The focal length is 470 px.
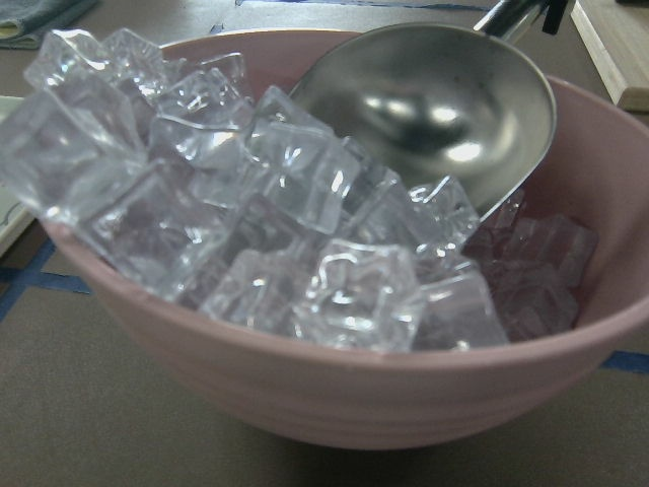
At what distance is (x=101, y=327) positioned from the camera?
22.1 cm

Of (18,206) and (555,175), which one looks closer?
(555,175)

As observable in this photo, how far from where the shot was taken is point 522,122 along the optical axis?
0.588 ft

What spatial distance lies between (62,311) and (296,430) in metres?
0.17

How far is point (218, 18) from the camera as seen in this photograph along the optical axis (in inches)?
18.59

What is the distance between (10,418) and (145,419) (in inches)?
2.21

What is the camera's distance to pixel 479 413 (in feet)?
0.34

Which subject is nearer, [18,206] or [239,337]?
[239,337]

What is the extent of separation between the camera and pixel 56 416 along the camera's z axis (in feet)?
0.63

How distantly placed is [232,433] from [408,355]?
0.406 feet

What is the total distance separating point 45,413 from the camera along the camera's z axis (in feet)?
0.63

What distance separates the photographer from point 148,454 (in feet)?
0.59

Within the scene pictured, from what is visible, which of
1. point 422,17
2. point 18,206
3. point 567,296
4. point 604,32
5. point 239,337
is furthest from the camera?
point 422,17

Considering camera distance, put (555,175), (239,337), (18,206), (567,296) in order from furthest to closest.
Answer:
(18,206) > (555,175) > (567,296) > (239,337)

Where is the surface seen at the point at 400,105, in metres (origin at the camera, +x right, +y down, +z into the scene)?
(0.032, -0.060, 0.199)

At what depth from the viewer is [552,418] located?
7.40 inches

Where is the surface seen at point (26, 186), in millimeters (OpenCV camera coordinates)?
(-60, -12, 95)

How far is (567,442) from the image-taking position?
0.18 m

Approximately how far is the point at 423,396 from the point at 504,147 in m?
0.12

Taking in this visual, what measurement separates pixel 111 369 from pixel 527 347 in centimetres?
17.9

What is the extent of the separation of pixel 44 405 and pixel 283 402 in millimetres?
147

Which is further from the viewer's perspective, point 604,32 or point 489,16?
point 604,32

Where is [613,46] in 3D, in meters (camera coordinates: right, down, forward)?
(0.232, -0.161, 0.378)
